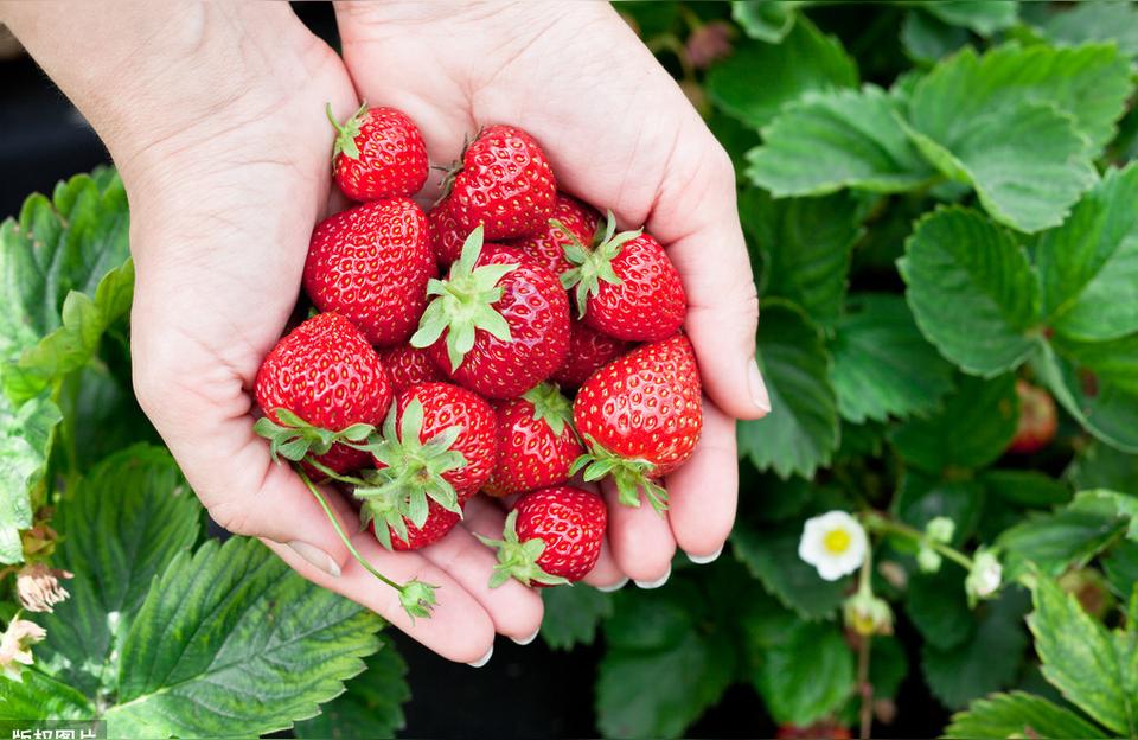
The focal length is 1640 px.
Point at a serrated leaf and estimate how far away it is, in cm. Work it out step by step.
Pixel: (838, 147)
Edge pixels: (748, 152), (912, 142)
Size in the image = sqrt((912 - 748)^2 + (152 - 142)^2) = 164 px
Actual size ≈ 5.4 cm
Depth = focal length * actual size / size in the image = 1640 * 5.4 / 164 = 54.0 cm
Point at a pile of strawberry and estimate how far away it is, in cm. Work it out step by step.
Pixel: (479, 352)
Edge pixels: (330, 110), (603, 534)
Size in the image = sqrt((603 - 330)^2 + (534 - 110)^2) = 504 px
Actual size ≈ 14.1 cm
Depth = focal length * actual size / size in the image = 1640 * 14.1 / 504 = 45.9 cm
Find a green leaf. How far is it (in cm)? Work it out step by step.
Pixel: (115, 560)
Edge pixels: (68, 681), (155, 448)
Size in the image = sqrt((155 - 68)^2 + (681 - 448)^2) = 249 px
Actual size ≈ 7.2 cm
Depth = focal length * actual size / size in the image = 1640 * 7.2 / 249 = 47.4 cm
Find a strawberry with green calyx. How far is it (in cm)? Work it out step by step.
Pixel: (640, 419)
Edge pixels: (620, 501), (676, 335)
Size in the image = sqrt((676 - 620)^2 + (501 - 335)^2) = 175 px
Actual size ≈ 4.8 cm
Depth = focal length * actual size / size in the image = 1640 * 4.8 / 175 = 45.0 cm
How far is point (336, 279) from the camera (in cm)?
45.7
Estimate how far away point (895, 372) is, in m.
0.553
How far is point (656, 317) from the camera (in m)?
0.463
